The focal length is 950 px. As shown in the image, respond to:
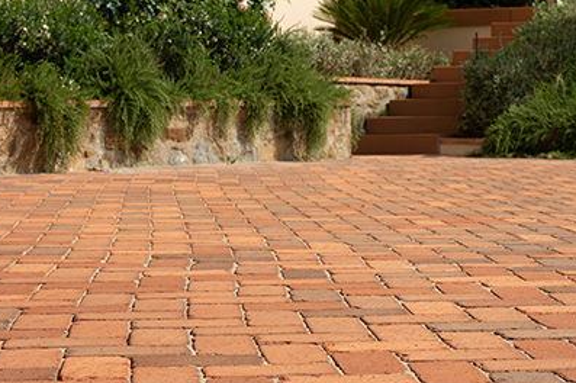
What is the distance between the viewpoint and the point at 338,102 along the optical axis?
31.0 feet

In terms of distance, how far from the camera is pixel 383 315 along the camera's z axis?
3.41 meters

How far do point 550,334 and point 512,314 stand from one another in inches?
11.0

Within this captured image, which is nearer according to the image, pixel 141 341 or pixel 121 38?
pixel 141 341

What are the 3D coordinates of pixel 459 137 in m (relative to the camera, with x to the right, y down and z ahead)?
(2.08, -0.66, 11.43)

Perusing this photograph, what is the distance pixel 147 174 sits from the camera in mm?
7665

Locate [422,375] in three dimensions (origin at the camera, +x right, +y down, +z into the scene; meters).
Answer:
(0.39, 0.54, 2.74)

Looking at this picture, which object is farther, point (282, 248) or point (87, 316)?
point (282, 248)

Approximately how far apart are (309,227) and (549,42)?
721 cm

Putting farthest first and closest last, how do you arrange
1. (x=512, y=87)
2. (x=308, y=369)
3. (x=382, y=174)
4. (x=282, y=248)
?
(x=512, y=87) > (x=382, y=174) > (x=282, y=248) > (x=308, y=369)

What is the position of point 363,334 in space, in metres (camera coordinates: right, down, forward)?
(0.25, 0.48, 3.16)

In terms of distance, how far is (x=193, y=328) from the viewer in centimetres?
323

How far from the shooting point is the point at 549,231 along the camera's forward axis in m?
5.11

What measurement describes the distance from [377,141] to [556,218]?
19.7ft

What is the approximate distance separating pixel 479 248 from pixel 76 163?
433 centimetres

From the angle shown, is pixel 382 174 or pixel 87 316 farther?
pixel 382 174

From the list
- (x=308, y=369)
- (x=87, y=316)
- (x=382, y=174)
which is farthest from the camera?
(x=382, y=174)

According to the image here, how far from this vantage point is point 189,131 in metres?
8.59

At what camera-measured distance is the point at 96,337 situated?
10.3ft

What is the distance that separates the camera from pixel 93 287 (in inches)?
151

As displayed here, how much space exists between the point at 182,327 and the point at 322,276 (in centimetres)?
95

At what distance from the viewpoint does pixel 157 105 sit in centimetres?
810

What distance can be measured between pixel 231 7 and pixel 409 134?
9.64ft
